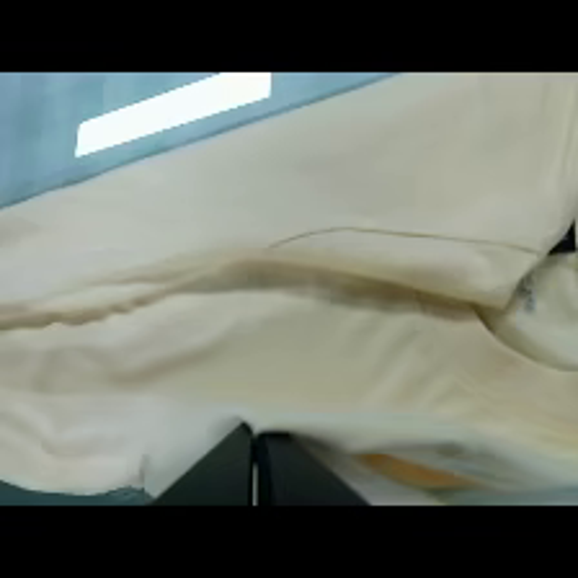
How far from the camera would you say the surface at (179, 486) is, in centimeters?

13.9 centimeters

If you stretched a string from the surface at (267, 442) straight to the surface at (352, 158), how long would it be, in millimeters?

237 millimeters

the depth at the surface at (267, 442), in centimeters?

17.1 centimeters

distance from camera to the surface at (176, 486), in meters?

0.139 meters

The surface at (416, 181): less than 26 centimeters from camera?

no

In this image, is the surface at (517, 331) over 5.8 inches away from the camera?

yes

